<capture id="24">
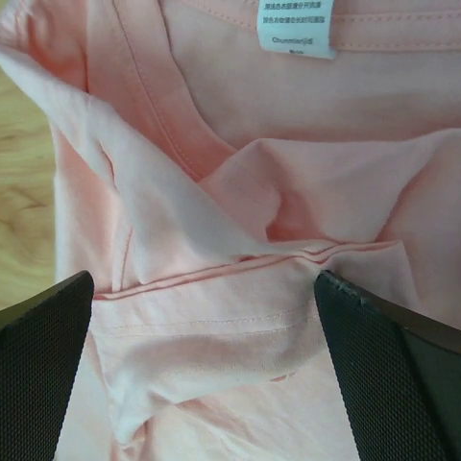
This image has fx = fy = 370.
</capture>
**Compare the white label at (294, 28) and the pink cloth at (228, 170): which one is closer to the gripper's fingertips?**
The pink cloth

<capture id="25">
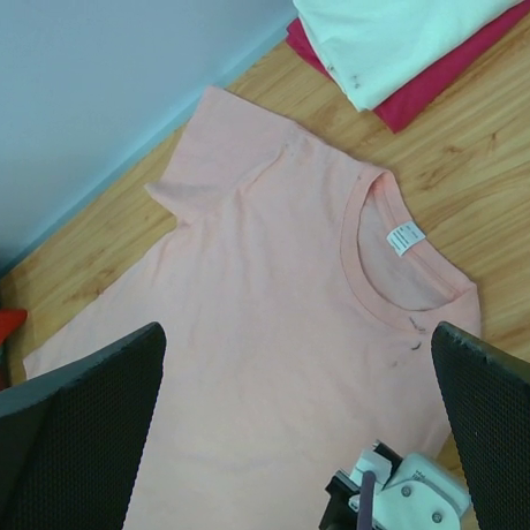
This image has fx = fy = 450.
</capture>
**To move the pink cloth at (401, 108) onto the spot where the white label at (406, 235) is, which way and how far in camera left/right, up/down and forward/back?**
Right by 0.004 meters, then down by 0.127 meters, then forward by 0.001 meters

